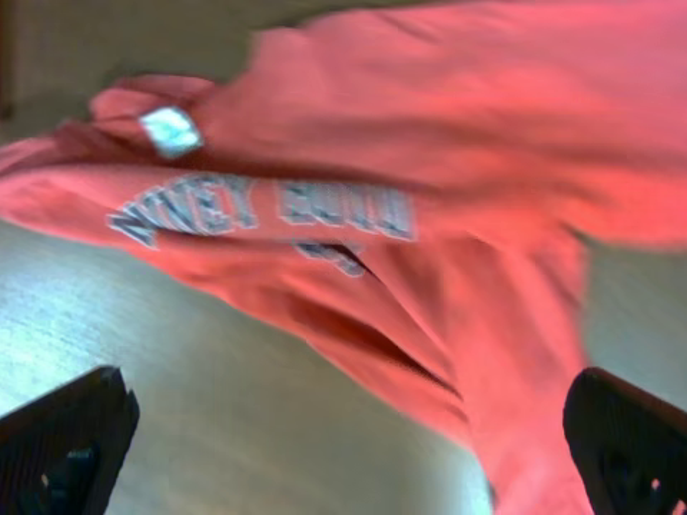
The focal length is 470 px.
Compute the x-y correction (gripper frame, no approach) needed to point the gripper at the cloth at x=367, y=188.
Right 1.2 cm / down 2.2 cm.

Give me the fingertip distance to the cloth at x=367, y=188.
24.9 cm.

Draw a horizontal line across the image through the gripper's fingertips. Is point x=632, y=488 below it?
Yes.

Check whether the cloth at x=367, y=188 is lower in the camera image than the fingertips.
No.

